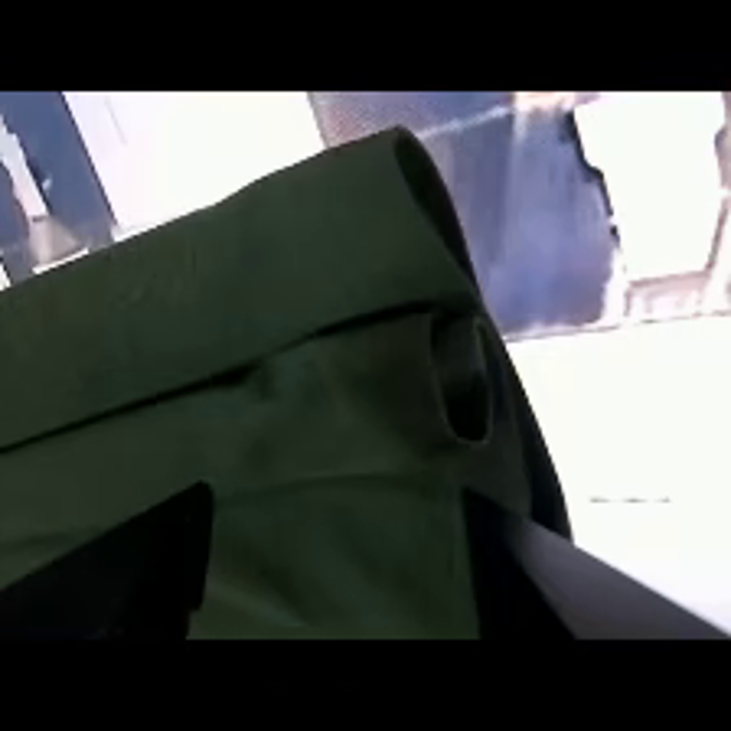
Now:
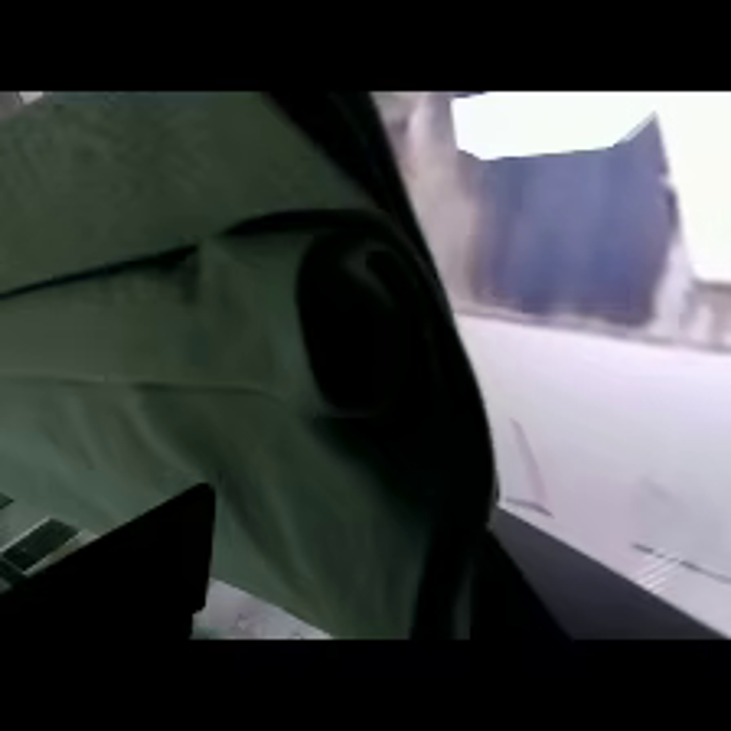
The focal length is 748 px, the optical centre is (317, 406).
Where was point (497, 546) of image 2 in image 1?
on the gripper
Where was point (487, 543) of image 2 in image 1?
on the gripper
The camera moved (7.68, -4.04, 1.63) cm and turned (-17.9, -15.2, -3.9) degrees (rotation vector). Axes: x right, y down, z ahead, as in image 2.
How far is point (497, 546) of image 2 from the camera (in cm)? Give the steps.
Match in image 1: it moves with the camera, so can't triangulate
Depth by eye ≈ 14.1 cm
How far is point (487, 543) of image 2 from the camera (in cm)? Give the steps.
Match in image 1: it moves with the camera, so can't triangulate
Depth by eye ≈ 14.5 cm
